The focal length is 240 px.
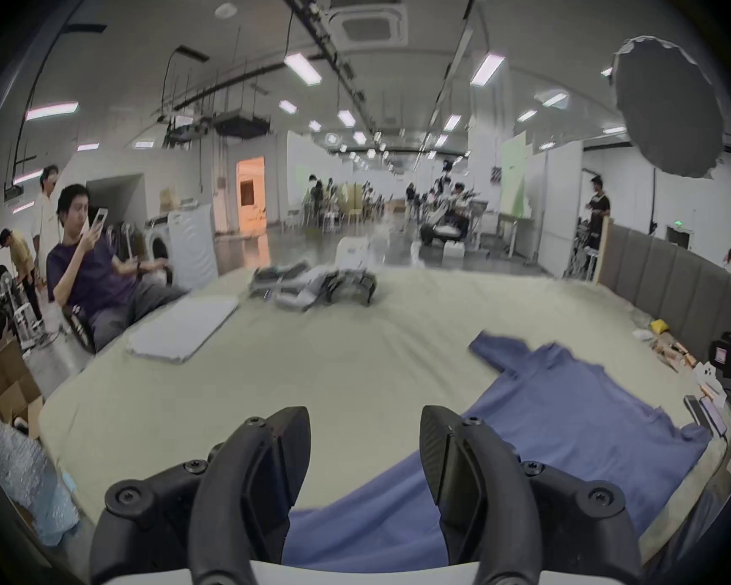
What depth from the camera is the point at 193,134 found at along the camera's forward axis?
4651 mm

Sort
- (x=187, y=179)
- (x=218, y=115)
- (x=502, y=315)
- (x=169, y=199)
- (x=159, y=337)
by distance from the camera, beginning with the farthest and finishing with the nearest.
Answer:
(x=187, y=179) > (x=218, y=115) > (x=169, y=199) > (x=502, y=315) > (x=159, y=337)

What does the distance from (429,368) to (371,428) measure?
7.50 inches

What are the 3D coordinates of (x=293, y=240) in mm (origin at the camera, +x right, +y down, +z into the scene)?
(-1506, -1107, 4830)

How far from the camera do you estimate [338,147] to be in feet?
21.120

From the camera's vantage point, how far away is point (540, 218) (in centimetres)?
284.4

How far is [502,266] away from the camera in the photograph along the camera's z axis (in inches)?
120.06

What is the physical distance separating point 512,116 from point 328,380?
6.873m

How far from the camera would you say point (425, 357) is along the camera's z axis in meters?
0.506

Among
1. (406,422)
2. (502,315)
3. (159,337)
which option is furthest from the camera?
(502,315)

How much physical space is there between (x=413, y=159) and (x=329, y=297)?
7.203 m

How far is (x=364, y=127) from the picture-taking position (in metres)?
6.183

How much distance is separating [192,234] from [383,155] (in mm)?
6203

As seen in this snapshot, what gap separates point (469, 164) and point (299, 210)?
458.1 centimetres

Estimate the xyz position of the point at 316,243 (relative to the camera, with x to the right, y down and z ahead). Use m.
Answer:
(-0.927, -0.931, 4.391)

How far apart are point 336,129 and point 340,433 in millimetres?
7900

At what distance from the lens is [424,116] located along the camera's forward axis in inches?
232.41

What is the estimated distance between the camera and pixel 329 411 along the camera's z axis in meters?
0.369

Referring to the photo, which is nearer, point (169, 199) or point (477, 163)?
point (169, 199)

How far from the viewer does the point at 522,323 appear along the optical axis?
0.631 metres

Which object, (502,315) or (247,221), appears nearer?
(502,315)

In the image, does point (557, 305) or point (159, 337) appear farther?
point (557, 305)

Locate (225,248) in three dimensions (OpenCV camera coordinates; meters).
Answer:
(-2.978, -0.963, 4.516)
